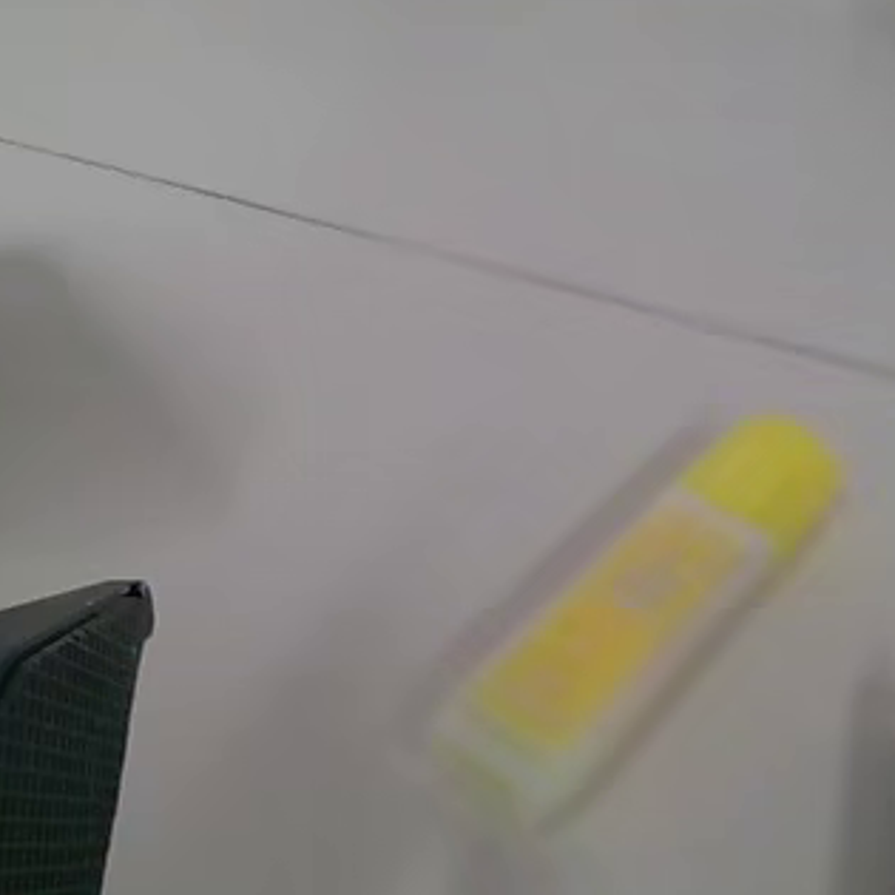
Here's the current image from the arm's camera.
how wide would u say the yellow highlighter at (549, 706) is
Report lengths in cm. -> Roughly 2.5 centimeters.
